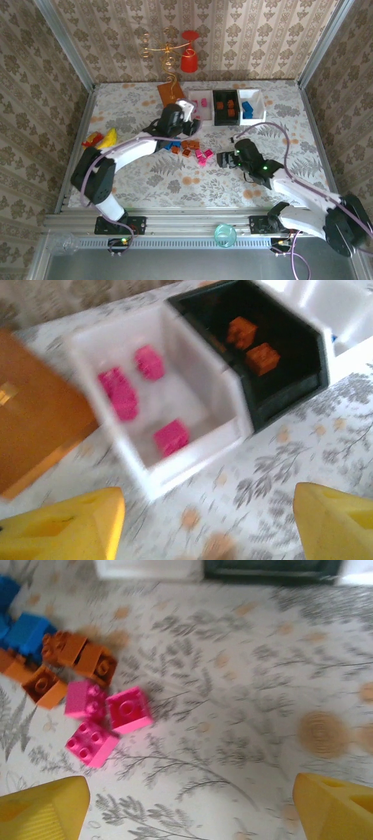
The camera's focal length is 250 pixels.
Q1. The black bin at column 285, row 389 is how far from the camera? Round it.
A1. The distance between the lens and the black bin at column 285, row 389 is 27 cm.

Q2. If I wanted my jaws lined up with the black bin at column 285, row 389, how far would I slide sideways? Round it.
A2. To be in line with the black bin at column 285, row 389, the fingertips should slide 9 cm to the right.

